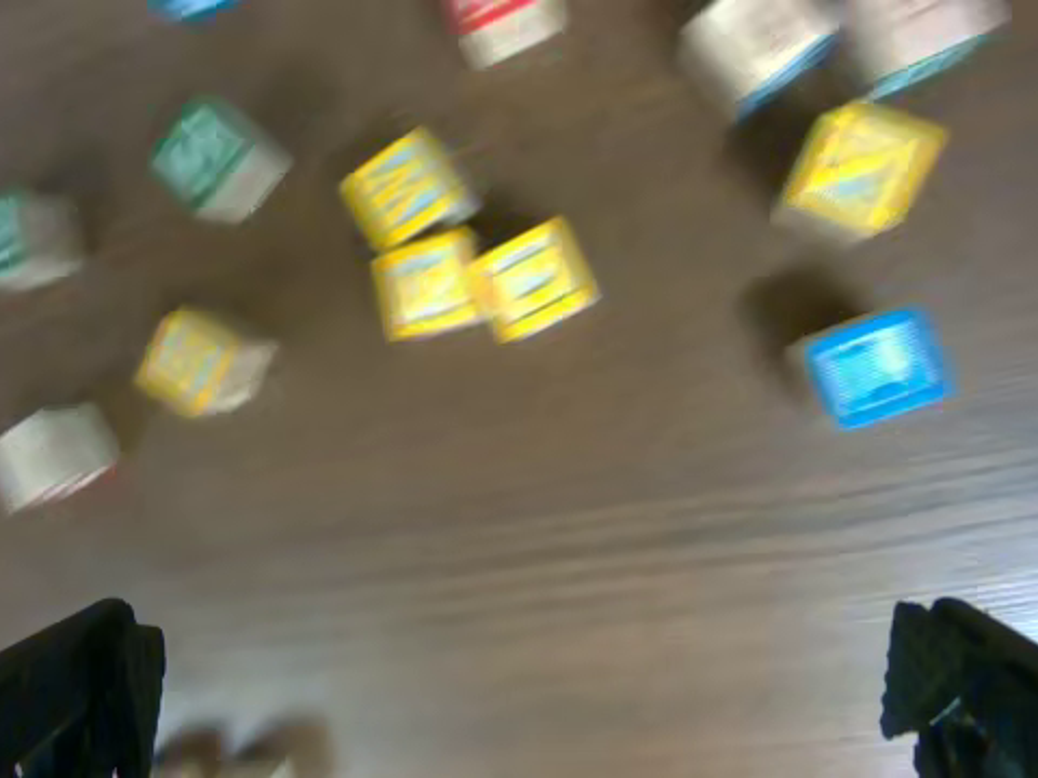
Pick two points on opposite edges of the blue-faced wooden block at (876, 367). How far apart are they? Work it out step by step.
Physical span ≈ 3.3 cm
Edge pixels: (859, 318), (893, 416)
Span in the image = √((893 - 859)² + (416 - 318)²) = 104 px
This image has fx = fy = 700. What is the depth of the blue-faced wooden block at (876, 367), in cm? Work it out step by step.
Distance from the camera = focal length · physical span / span in the image = 700 · 3.3 / 104 = 22.2 cm
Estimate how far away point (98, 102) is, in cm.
30.7
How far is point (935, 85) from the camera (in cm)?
23.7
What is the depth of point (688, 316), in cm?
25.9
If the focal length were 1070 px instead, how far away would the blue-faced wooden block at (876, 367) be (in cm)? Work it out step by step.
Distance from the camera = focal length · physical span / span in the image = 1070 · 3.3 / 104 = 34.0 cm
